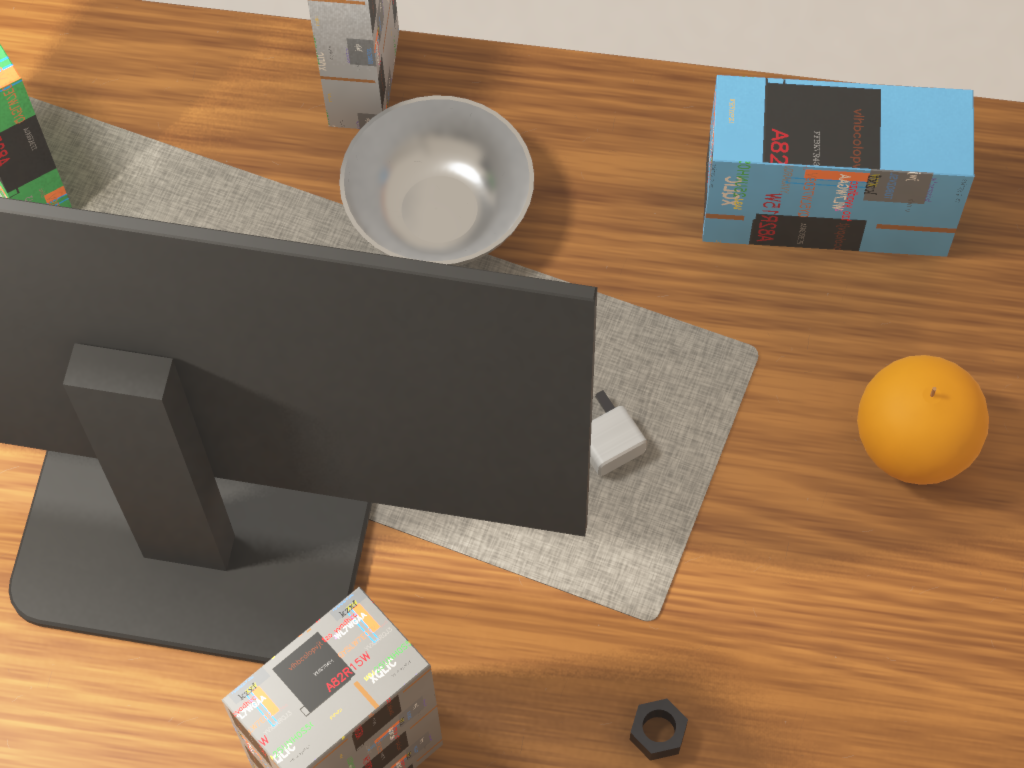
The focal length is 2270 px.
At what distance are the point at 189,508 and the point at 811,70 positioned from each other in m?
1.221

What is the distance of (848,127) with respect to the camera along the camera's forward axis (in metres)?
1.484

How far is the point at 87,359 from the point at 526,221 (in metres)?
0.438

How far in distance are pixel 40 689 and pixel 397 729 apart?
0.863 ft

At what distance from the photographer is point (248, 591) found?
146.3 cm

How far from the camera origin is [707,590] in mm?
1471

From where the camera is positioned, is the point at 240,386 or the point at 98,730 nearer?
the point at 240,386

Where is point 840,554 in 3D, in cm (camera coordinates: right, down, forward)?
(21.4, 11.1, 147.9)

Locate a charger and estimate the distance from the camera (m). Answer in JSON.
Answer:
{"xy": [614, 437], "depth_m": 1.492}

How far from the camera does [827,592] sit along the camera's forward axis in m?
1.469

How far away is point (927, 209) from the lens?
1511mm

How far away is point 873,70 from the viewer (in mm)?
2402

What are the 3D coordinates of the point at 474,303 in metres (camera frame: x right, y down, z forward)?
(-0.018, -0.039, 1.110)

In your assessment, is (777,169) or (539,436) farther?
(777,169)

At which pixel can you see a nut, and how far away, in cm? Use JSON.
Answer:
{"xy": [663, 712], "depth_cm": 142.5}

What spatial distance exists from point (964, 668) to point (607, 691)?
0.747ft

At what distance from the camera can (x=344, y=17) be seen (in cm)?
148.9

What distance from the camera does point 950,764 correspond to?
142.0 centimetres

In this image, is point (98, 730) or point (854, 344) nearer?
point (98, 730)
